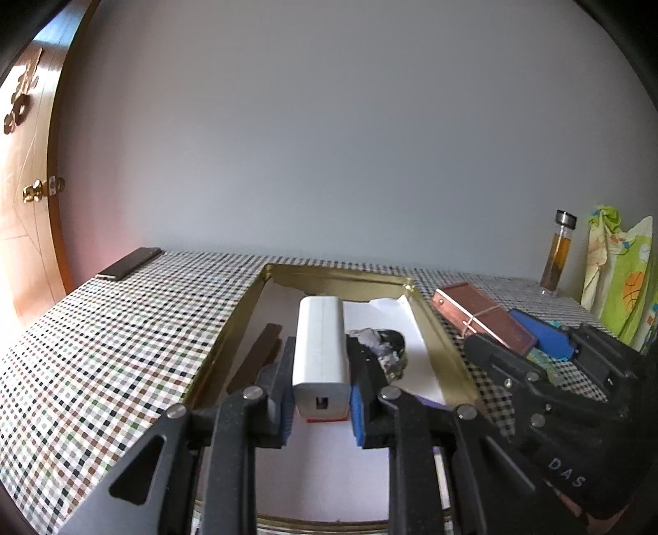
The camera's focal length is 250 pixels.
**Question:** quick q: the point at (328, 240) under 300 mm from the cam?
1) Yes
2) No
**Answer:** 2

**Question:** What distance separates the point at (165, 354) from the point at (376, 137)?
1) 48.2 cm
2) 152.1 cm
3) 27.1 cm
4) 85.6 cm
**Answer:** 1

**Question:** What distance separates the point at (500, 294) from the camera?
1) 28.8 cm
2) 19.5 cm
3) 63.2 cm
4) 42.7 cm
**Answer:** 4

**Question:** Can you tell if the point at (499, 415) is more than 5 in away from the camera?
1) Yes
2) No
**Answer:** 1

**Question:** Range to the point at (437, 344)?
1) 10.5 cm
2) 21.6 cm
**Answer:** 2

